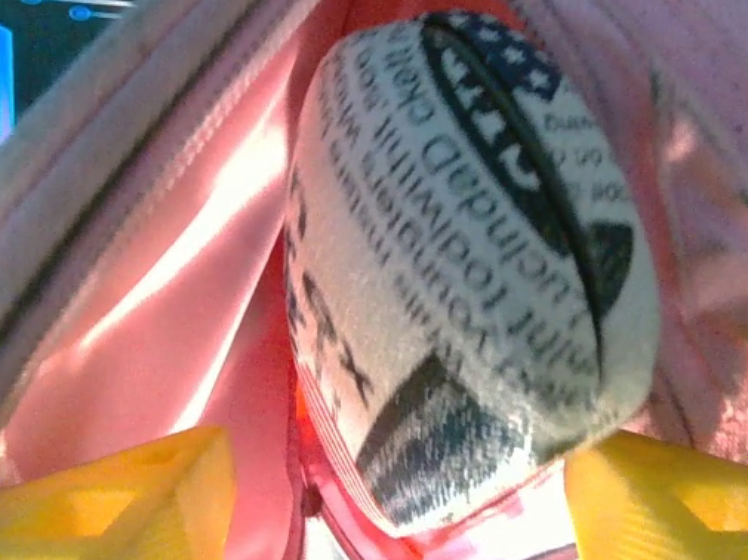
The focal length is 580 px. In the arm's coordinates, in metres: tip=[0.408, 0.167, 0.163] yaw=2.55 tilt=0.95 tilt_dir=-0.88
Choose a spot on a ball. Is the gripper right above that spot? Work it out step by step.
Ball: at (461, 262)
Where the gripper would land: (398, 455)
Error right in the picture ≈ 0.014 m
Error up in the picture ≈ 0.035 m
Picture right, in the arm's axes = (cos(yaw), sin(yaw)) = (cos(2.55), sin(2.55)) = (-0.830, 0.558)
Picture up, in the arm's axes = (-sin(yaw), cos(yaw)) = (-0.558, -0.830)
Move = error right × picture right + error up × picture up = 0.014 × (-0.830, 0.558) + 0.035 × (-0.558, -0.830) = (-0.031, -0.021) m
Target = tip + move = (0.408, 0.167) + (-0.031, -0.021) = (0.377, 0.146) m
Distance to move = √((-0.031)² + (-0.021)²) = 0.037 m
Lined up (within 0.02 m)? 0.037 ≥ 0.02, so no
